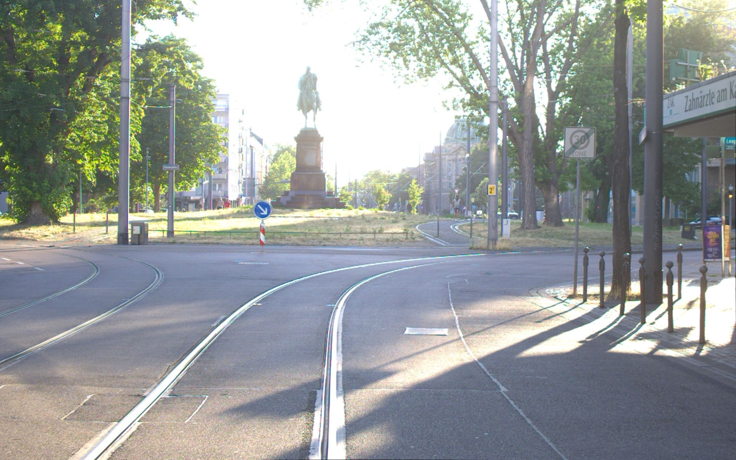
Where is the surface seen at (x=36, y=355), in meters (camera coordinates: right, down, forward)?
(-3.38, 1.32, 13.47)

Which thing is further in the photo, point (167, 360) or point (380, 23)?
point (380, 23)

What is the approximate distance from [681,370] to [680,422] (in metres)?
3.55

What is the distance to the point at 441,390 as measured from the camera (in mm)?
11429

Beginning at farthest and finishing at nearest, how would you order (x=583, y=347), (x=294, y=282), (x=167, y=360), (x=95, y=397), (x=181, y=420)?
(x=294, y=282), (x=583, y=347), (x=167, y=360), (x=95, y=397), (x=181, y=420)

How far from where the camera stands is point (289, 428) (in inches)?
365

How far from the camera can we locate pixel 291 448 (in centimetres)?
855

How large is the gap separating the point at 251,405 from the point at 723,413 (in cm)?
376

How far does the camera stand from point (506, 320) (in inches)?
750

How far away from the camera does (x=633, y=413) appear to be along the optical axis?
10.3 m

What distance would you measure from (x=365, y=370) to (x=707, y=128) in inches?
699

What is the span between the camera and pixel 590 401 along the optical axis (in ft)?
35.7

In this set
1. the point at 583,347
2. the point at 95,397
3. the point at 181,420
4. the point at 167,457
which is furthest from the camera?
the point at 583,347

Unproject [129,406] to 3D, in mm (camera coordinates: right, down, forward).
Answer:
(-1838, 1404, 10238)

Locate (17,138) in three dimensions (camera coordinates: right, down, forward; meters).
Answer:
(-16.79, -4.16, 63.32)

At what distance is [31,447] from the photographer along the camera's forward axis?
331 inches

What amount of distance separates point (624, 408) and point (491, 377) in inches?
80.0

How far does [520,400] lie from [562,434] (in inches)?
66.5

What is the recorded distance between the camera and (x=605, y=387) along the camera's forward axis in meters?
11.8

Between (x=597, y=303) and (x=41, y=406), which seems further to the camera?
(x=597, y=303)

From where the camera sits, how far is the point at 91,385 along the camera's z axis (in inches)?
444

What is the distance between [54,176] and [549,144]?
26010 mm

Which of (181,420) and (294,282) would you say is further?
(294,282)
